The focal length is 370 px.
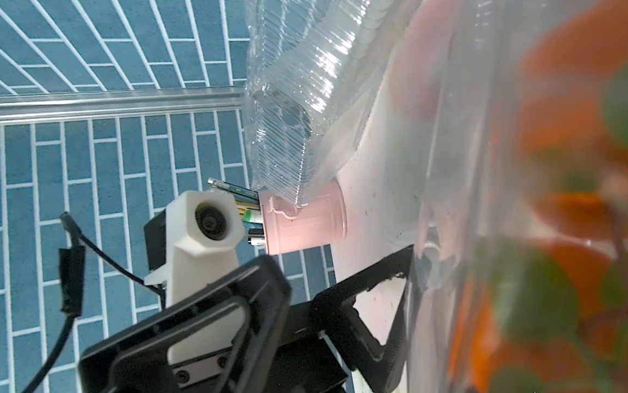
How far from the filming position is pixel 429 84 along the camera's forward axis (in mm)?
253

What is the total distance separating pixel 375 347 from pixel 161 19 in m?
0.517

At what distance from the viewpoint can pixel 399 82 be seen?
0.299 meters

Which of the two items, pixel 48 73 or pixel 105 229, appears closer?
pixel 48 73

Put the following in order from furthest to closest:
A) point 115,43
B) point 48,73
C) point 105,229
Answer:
point 105,229, point 48,73, point 115,43

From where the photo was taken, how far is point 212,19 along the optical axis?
21.57 inches

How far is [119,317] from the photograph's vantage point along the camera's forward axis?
2.203 ft

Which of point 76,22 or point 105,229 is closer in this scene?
point 76,22

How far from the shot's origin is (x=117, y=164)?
71.2cm

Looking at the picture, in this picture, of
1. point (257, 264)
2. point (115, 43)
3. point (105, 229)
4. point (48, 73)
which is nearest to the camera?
point (257, 264)

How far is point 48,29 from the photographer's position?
534mm

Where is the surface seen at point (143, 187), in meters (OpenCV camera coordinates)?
(-0.296, -0.016, 0.712)

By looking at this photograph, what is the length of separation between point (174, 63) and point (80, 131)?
0.215 meters

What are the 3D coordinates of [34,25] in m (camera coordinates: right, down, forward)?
(-0.346, -0.203, 0.523)

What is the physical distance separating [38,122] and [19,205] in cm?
13.3

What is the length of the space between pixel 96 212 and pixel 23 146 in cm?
15.3

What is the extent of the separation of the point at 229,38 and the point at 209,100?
168 mm

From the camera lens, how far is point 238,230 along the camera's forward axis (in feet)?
0.548

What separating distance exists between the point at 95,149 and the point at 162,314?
68.4cm

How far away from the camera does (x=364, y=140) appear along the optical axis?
0.406m

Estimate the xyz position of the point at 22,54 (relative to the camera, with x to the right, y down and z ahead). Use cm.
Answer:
(-39.5, -18.5, 57.5)

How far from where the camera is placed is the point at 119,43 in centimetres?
57.7
